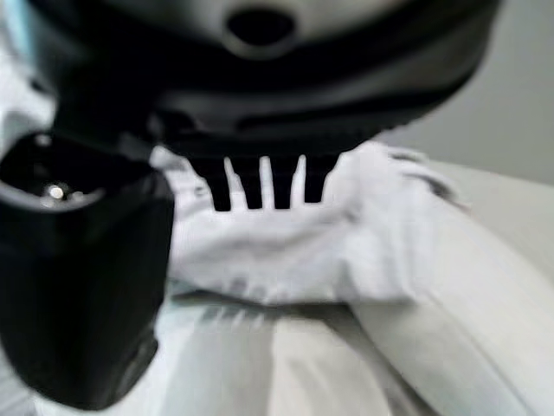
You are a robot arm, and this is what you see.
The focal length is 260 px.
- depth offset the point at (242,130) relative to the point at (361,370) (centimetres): -18
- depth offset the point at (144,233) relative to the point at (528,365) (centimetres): -8
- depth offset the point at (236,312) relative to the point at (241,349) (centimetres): 4
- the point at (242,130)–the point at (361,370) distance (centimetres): 26
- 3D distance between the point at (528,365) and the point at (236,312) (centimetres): 23
